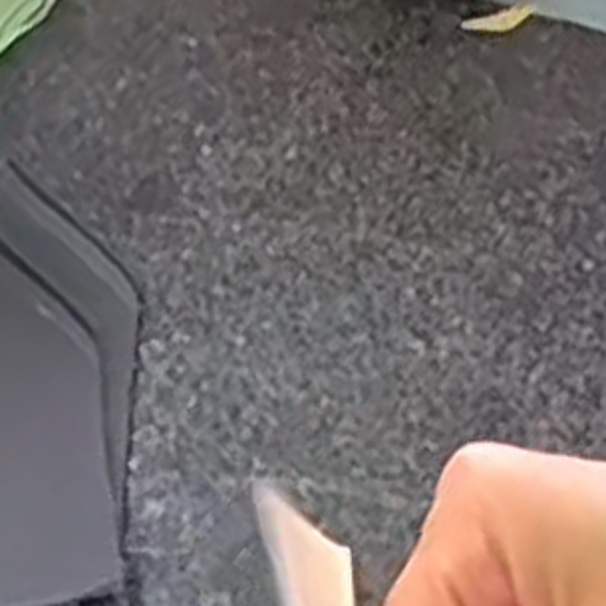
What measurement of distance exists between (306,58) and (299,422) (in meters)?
0.153

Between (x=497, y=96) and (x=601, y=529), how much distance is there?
0.269 meters

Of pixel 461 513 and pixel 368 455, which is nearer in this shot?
pixel 461 513

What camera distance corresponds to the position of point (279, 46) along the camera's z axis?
53.4 cm

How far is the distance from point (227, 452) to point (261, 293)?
60 millimetres

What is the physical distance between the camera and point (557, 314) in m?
0.450

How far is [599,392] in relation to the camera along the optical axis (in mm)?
434

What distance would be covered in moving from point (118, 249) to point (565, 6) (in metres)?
0.195

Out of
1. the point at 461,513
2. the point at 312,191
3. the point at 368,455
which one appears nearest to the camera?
the point at 461,513

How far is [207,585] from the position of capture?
42.8 cm

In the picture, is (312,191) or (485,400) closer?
(485,400)

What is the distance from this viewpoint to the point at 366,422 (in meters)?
0.444

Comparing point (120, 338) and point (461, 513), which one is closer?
point (461, 513)

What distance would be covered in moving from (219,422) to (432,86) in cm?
15.1

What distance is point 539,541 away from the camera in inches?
10.42

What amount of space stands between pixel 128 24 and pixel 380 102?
0.380 ft

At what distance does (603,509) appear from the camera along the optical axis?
0.262 meters

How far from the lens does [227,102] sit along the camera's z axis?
52.4 cm

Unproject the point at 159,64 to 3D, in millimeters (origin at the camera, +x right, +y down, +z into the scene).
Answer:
(-57, -94, 541)

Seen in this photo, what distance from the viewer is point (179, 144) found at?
518 mm

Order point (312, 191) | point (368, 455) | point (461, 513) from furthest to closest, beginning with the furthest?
point (312, 191)
point (368, 455)
point (461, 513)

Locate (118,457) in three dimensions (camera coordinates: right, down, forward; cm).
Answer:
(-5.9, 5.0, 45.1)

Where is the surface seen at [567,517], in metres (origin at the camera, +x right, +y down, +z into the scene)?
(0.050, 0.041, 0.263)
